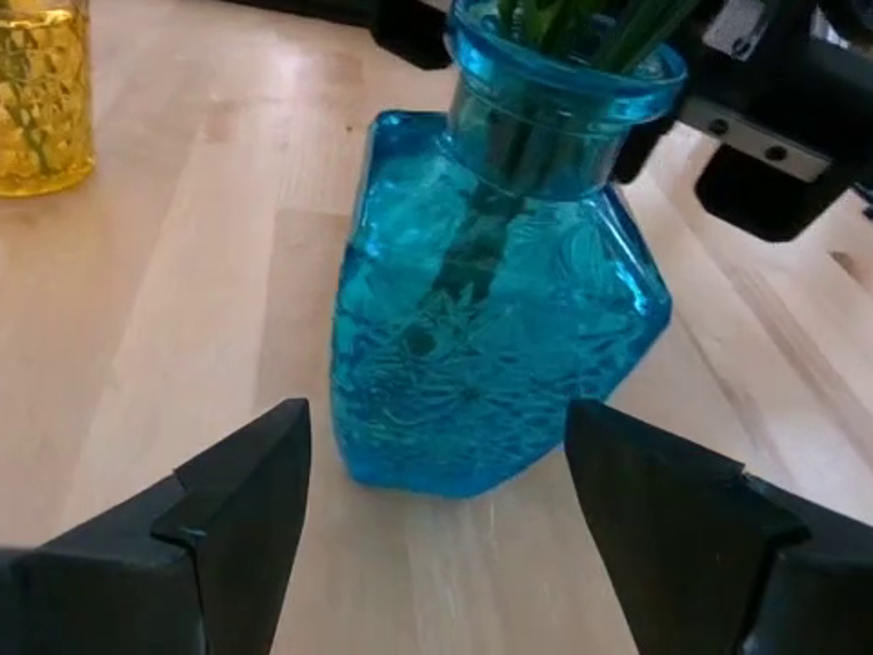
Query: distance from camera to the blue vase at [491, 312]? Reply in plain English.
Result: The depth of the blue vase at [491, 312] is 12.4 centimeters.
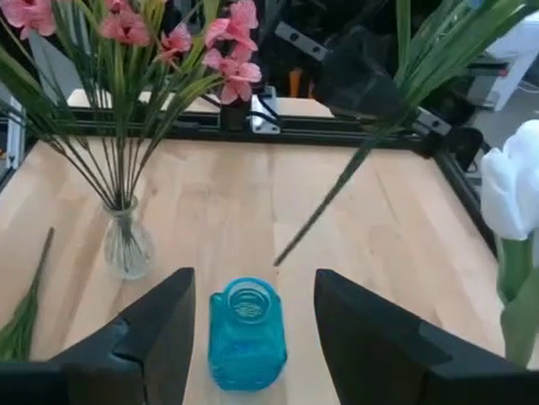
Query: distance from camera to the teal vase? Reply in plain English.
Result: The depth of the teal vase is 31.2 centimeters.
